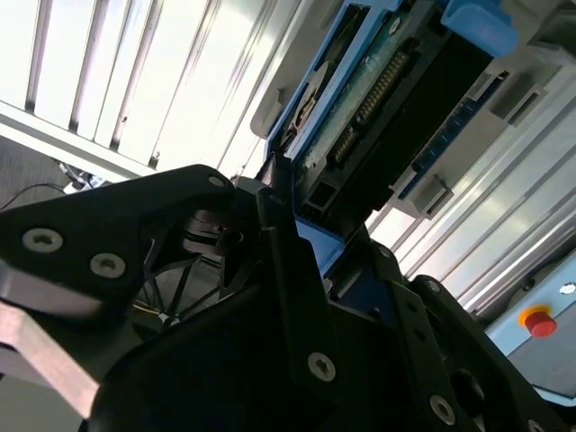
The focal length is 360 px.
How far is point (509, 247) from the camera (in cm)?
41.3
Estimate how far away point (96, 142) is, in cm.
35.0
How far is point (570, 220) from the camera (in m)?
0.393
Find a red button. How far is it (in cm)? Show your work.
Pixel: (541, 324)
Edge pixels: (531, 334), (549, 316)
Apparent span = sqrt((549 - 531)^2 + (334 - 316)^2) = 25 px
Physical span: about 2.8 cm
Depth = focal length * physical span / apparent span = 360 * 2.8 / 25 = 40.3 cm
